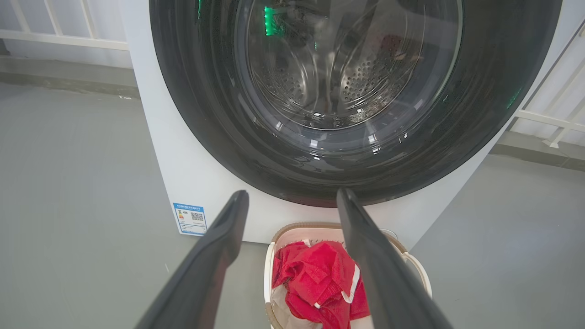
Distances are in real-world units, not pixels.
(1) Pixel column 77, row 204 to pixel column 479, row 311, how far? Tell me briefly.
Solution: approx 1116 mm
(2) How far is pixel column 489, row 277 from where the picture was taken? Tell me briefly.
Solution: 656 mm, roughly.
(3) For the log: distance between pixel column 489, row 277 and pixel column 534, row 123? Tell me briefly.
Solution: Roughly 1100 mm.
